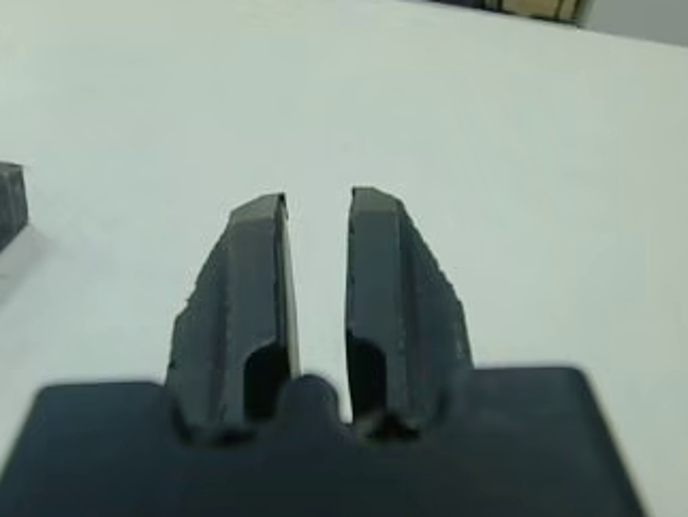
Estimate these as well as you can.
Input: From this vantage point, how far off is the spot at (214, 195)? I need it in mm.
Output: Close to 291 millimetres.
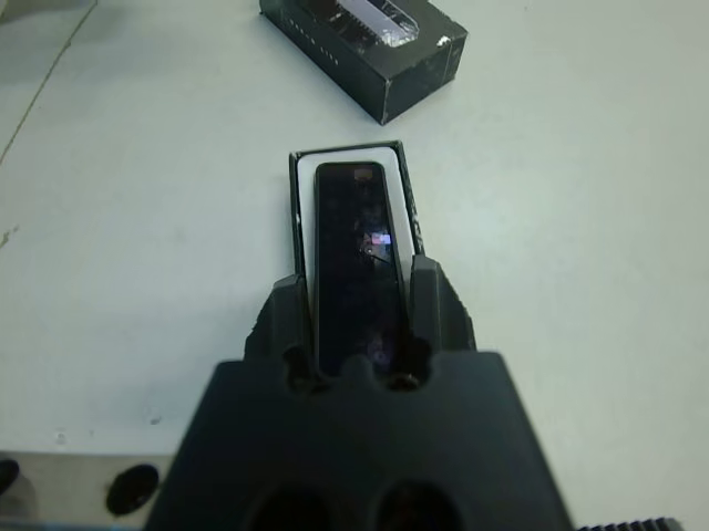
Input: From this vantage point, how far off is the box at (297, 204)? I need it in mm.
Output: Close to 129 millimetres.
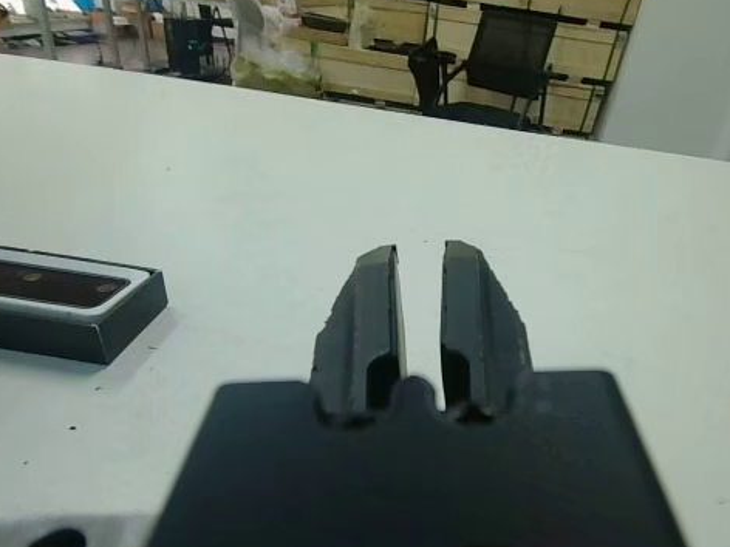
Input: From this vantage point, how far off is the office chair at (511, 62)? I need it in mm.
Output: Close to 2306 millimetres.
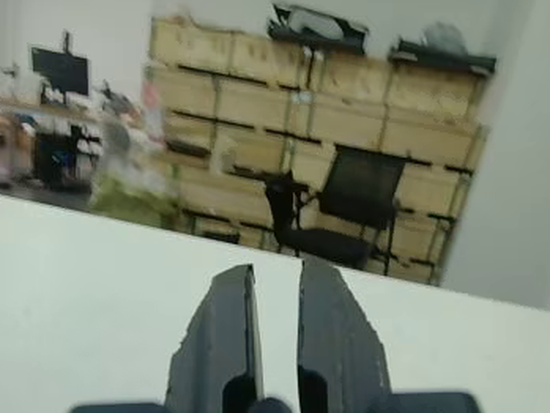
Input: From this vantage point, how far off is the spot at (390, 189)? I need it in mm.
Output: Close to 2560 millimetres.
